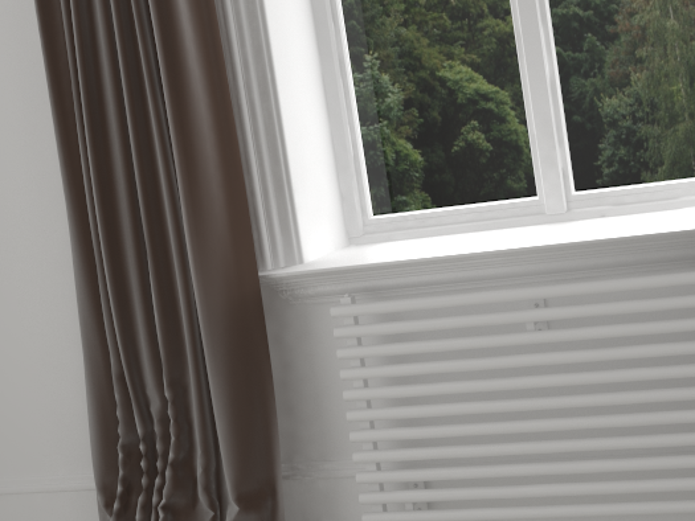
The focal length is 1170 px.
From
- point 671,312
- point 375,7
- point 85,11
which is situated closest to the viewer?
point 671,312

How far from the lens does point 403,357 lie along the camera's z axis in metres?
2.71

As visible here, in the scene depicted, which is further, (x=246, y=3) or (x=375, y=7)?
(x=375, y=7)

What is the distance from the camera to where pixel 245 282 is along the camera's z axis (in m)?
2.68

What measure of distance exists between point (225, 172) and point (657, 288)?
98cm

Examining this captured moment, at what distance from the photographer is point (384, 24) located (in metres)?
2.97

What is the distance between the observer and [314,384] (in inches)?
110

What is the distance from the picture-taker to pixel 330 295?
2.73 metres

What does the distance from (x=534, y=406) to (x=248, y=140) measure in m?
0.90

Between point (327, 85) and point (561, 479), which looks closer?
point (561, 479)

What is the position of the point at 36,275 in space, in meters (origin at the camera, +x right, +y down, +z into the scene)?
(-0.78, 0.03, 3.04)

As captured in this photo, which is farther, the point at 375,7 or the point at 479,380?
the point at 375,7

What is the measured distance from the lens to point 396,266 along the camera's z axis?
2.61m

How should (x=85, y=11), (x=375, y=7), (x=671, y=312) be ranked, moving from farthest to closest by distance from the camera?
(x=375, y=7), (x=85, y=11), (x=671, y=312)

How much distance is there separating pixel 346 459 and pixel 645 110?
3.59 feet

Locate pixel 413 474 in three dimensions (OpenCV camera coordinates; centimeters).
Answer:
(15, 47, 263)

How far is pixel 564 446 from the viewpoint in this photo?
249 cm

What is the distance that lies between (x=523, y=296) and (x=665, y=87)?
2.23ft

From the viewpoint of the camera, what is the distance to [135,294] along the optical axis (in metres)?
2.79

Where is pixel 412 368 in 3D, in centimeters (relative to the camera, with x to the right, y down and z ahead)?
(14, 24, 259)

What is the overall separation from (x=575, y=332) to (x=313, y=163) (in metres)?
0.83

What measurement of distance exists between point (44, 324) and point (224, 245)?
2.13 ft

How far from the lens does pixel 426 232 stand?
2982mm
